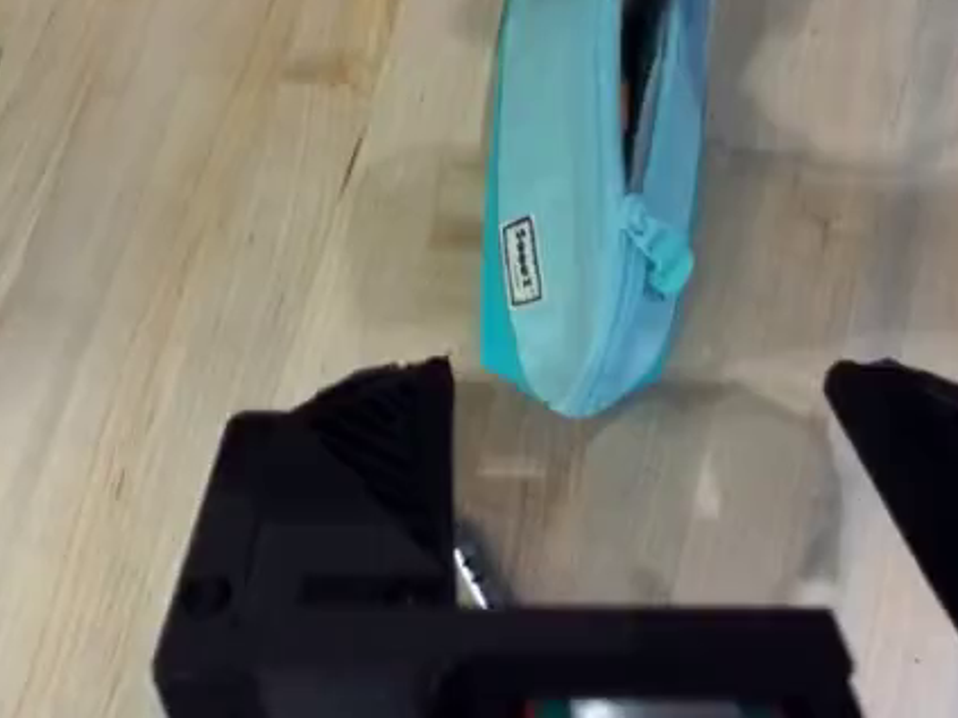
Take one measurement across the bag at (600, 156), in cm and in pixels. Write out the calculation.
True size: about 8.2 cm
Edge pixels: (491, 149), (699, 163)
Size in the image = sqrt((699 - 491)^2 + (163 - 149)^2) = 208 px
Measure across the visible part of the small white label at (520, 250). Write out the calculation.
True size: about 3.2 cm
Edge pixels: (516, 220), (527, 303)
Size in the image = sqrt((527 - 516)^2 + (303 - 220)^2) = 84 px
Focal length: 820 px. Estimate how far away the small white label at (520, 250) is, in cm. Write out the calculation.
Distance = focal length * true size / size in the image = 820 * 3.2 / 84 = 31.2 cm
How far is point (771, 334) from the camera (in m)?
0.35
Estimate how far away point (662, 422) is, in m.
0.35
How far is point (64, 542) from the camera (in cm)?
35.7
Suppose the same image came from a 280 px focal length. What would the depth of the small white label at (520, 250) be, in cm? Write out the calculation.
Distance = focal length * true size / size in the image = 280 * 3.2 / 84 = 10.7 cm
